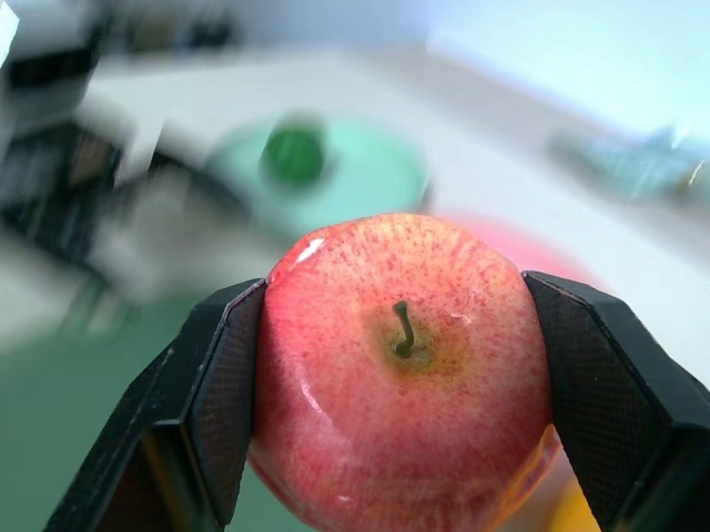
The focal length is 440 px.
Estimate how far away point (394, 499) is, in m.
0.071
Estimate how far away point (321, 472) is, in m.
0.073
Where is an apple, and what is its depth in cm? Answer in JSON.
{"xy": [403, 407], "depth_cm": 7.6}
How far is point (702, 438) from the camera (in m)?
0.055
